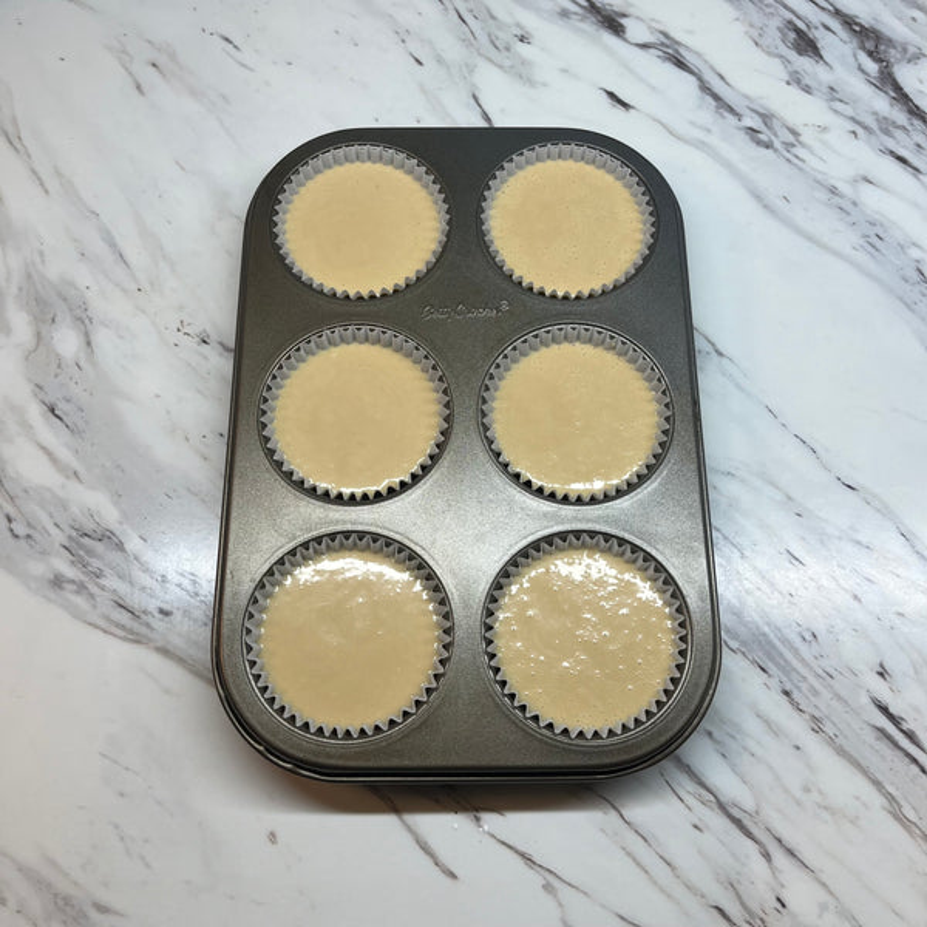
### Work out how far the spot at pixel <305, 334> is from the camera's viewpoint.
I'd say 55.4 cm.

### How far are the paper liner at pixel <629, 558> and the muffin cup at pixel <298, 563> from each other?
Best guess: 12.3 cm.

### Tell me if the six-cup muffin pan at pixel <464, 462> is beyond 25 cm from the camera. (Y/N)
Y

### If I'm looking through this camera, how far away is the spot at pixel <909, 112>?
Roughly 63.3 cm from the viewpoint.

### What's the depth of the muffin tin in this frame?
That's 53.7 cm.

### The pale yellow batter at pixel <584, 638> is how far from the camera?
Close to 51.5 cm.

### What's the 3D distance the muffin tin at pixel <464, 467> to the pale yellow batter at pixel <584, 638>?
Close to 7.9 cm.

